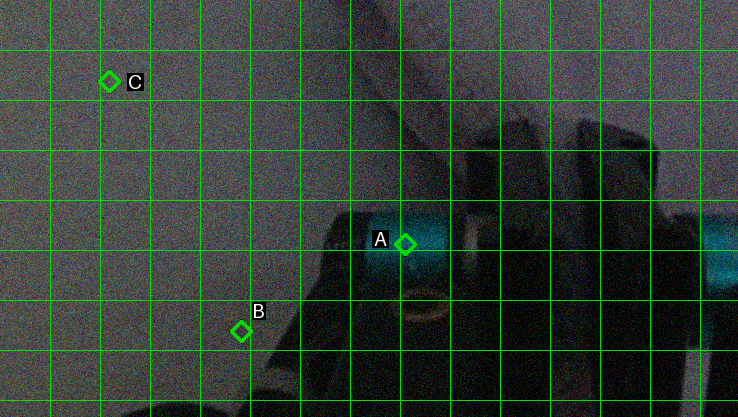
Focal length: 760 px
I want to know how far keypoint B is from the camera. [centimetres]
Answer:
11.5 cm
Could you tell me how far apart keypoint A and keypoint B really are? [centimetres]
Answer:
4.2 cm
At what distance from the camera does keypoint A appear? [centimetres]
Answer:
8.2 cm
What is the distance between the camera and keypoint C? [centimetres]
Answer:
13.4 cm
